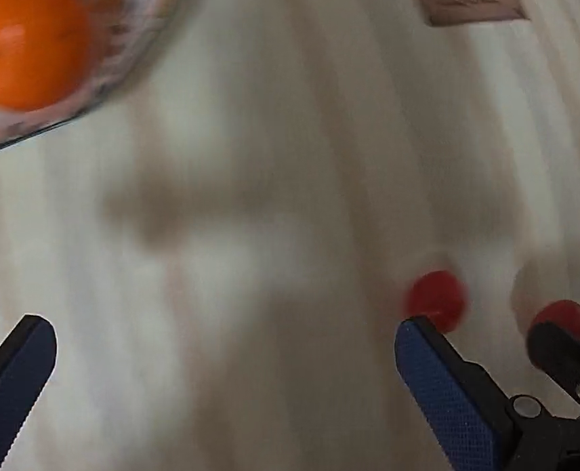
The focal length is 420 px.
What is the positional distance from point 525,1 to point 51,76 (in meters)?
0.251

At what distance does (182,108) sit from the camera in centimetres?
17.0

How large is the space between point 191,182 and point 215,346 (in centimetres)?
7.0

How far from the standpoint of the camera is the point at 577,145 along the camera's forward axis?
18.8 centimetres

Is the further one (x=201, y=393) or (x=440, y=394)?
(x=201, y=393)

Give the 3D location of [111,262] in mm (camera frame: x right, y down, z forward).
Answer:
(-76, 13, 166)

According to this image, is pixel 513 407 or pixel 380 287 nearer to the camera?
pixel 513 407

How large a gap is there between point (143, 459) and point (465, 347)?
0.156 m

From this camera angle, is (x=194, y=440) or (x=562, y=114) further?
(x=562, y=114)

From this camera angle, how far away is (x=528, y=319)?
18.2cm

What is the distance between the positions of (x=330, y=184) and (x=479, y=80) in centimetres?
9.6

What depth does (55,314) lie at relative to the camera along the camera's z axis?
16.3 centimetres

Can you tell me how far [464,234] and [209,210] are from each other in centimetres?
11.5

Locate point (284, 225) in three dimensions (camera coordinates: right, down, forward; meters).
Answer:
(-0.002, -0.004, 0.173)

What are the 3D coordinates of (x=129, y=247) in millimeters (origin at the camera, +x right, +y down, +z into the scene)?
(-68, 6, 167)

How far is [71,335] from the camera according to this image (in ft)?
0.535

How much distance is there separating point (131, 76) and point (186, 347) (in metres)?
0.123

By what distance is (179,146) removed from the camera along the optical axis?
0.170 m

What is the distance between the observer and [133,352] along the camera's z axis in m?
0.165

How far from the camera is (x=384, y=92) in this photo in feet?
0.585

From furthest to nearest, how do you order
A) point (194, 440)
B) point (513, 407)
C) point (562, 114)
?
point (562, 114) > point (194, 440) > point (513, 407)

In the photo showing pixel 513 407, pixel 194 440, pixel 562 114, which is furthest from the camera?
pixel 562 114

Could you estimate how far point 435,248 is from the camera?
17.8cm
